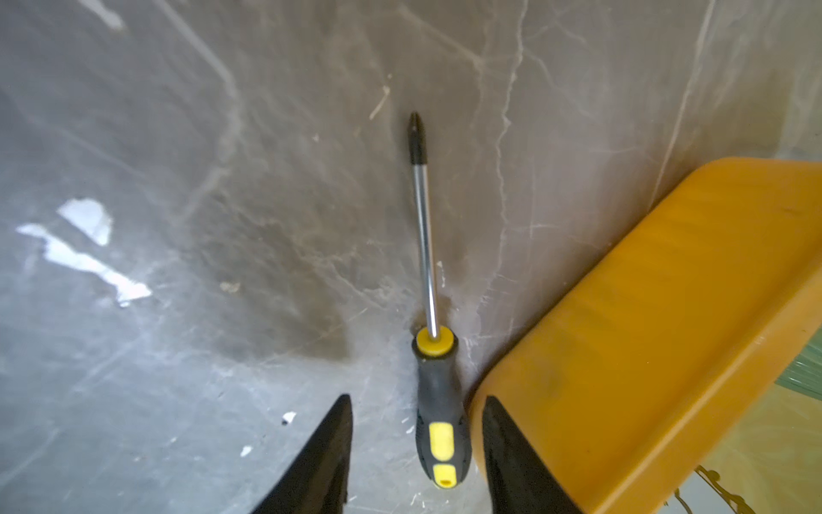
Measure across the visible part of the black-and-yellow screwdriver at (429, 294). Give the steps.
Physical size ≈ 14.7 cm
Edge pixels: (413, 113), (447, 488)
Apparent size = √((447 - 413)² + (488 - 113)²) = 377 px
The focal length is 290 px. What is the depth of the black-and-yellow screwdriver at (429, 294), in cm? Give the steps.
Distance from the camera = focal length × physical size / apparent size = 290 × 14.7 / 377 = 11.3 cm
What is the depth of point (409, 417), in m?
0.14
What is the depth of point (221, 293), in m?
0.08
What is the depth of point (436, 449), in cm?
12.1
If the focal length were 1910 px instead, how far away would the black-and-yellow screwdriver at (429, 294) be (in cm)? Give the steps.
Distance from the camera = focal length × physical size / apparent size = 1910 × 14.7 / 377 = 74.5 cm
